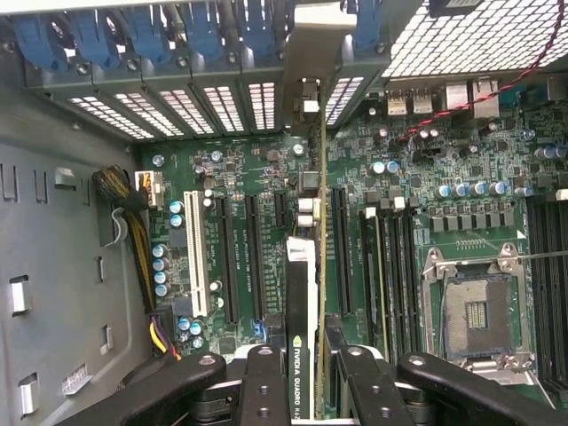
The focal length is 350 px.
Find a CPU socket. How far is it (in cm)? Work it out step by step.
Location: (476, 311)
Edges: (472, 259), (480, 365)
Apparent size = √((480 - 472)² + (365 - 259)²) = 106 px
Real size ≈ 7.8 cm
Distance = focal length × real size / apparent size = 350 × 7.8 / 106 = 25.8 cm
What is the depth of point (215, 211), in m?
0.25
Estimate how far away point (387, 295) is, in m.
0.25
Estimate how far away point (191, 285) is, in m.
0.24
